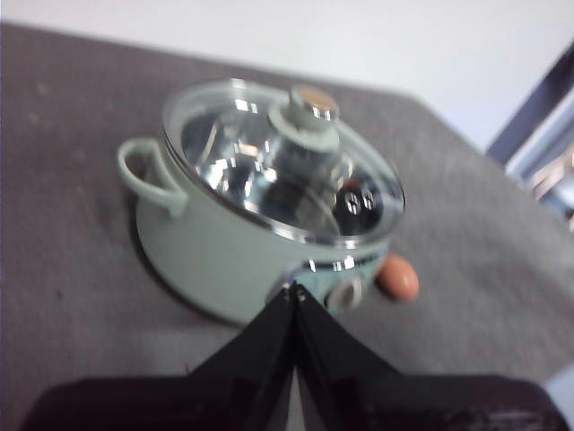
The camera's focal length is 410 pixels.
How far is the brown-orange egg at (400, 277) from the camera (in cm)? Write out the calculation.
Actual size ≈ 4.7 cm
Opposite edges: (391, 294), (409, 262)
Apparent size = √((409 − 391)² + (294 − 262)²) = 37 px
Depth = focal length × actual size / apparent size = 410 × 4.7 / 37 = 52.1 cm
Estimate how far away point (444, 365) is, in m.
0.45
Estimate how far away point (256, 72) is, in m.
0.86
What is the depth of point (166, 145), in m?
0.32
